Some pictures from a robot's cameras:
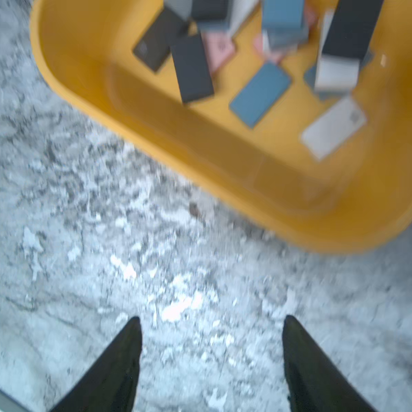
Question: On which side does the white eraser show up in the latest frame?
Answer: right

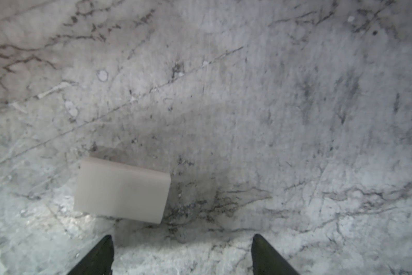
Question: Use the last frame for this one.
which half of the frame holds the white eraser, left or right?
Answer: left

